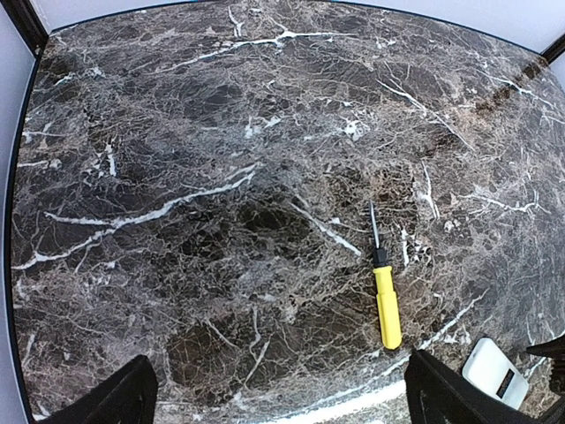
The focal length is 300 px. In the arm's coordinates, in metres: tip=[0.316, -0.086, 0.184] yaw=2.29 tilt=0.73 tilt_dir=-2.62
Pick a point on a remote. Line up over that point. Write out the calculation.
Remote: at (496, 371)
Spot straight below the gripper: (248, 330)
Error right in the image ≈ 0.284 m
Error up in the image ≈ -0.081 m
Image right, in the arm's axes = (cos(yaw), sin(yaw)) = (cos(2.29), sin(2.29)) = (-0.659, 0.752)
Image up, in the arm's axes = (-sin(yaw), cos(yaw)) = (-0.752, -0.659)
Move = error right × image right + error up × image up = 0.284 × (-0.659, 0.752) + (-0.081) × (-0.752, -0.659) = (-0.126, 0.267) m
New position = tip + move = (0.316, -0.086) + (-0.126, 0.267) = (0.190, 0.181) m
Distance to move = √((-0.126)² + 0.267²) = 0.295 m
Lined up already (within 0.02 m)? 0.295 ≥ 0.02, so no
